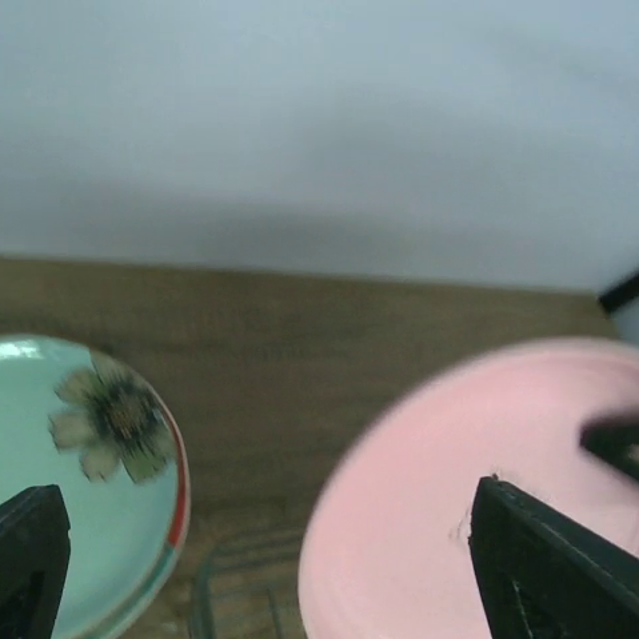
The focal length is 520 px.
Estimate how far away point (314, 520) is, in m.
0.213
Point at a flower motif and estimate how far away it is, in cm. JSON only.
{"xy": [116, 420], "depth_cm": 38.2}
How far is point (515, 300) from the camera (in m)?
0.703
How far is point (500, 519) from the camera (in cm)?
8.3
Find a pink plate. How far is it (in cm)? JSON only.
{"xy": [386, 572], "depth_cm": 23.9}
